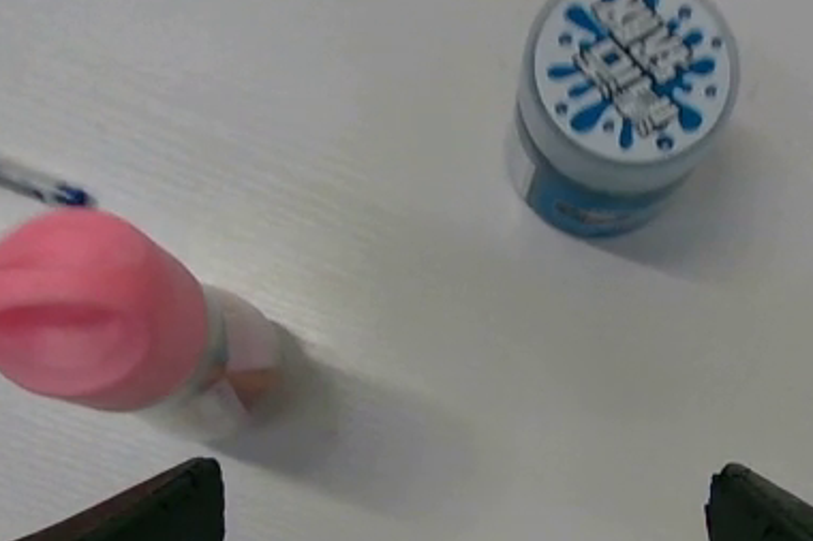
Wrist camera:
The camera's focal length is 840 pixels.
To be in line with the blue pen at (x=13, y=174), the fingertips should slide 17 cm to the left.
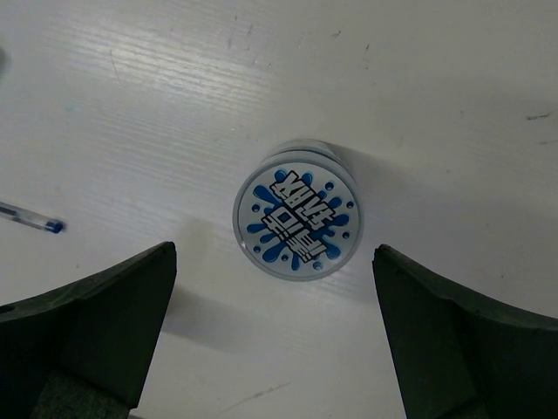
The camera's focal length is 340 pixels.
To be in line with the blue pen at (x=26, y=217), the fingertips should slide 19 cm to the left.
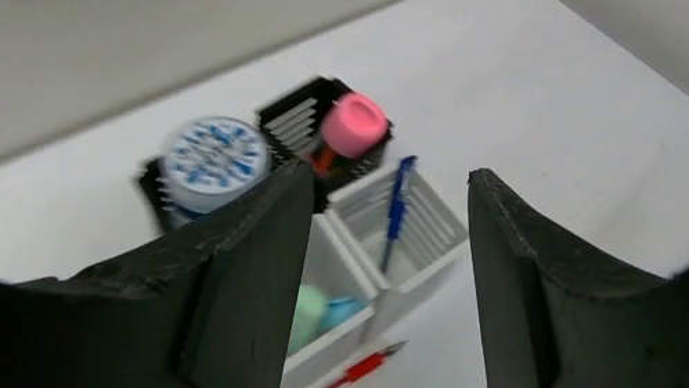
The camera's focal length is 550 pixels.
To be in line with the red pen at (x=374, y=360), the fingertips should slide 2 cm to the left.
